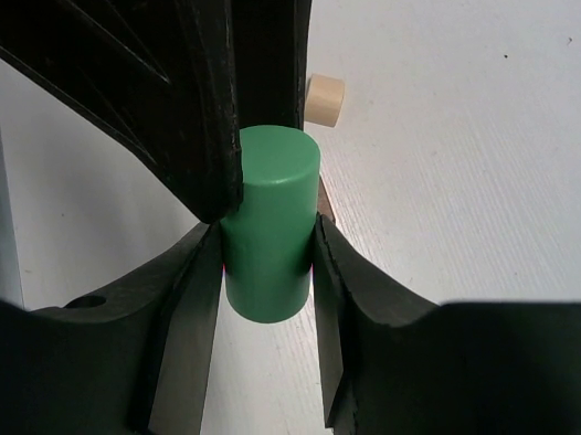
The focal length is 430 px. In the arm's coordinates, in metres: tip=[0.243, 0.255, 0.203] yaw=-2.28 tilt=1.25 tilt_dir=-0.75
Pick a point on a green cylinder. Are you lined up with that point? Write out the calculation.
Green cylinder: pixel (268, 231)
Going straight down, the gripper lands at: (269, 224)
Error right in the picture ≈ -0.002 m
Error up in the picture ≈ -0.010 m
Picture right, in the arm's axes = (cos(yaw), sin(yaw)) = (cos(-2.28), sin(-2.28)) = (-0.651, -0.759)
Picture up, in the arm's axes = (-sin(yaw), cos(yaw)) = (0.759, -0.651)
Move = error right × picture right + error up × picture up = -0.002 × (-0.651, -0.759) + (-0.010) × (0.759, -0.651) = (-0.006, 0.008) m
Target = tip + move = (0.243, 0.255) + (-0.006, 0.008) = (0.237, 0.263) m
Length of the move = √((-0.006)² + 0.008²) = 0.010 m
Lined up (within 0.02 m)? 0.010 < 0.02, so yes
